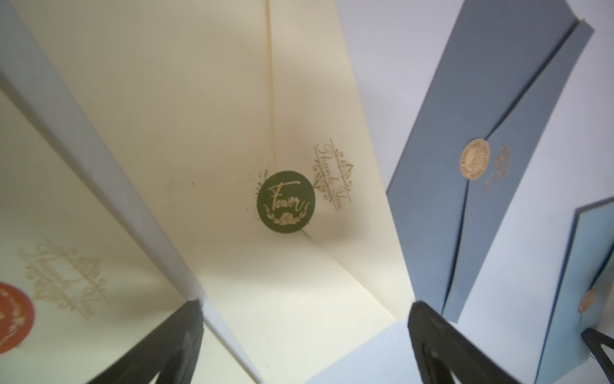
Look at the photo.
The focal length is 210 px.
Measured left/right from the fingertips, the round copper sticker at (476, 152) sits 0.11 m to the right.
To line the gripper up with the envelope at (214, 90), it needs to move 0.04 m to the left.
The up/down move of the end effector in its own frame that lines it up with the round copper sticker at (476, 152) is 0.04 m up.
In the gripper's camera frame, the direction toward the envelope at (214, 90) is up.
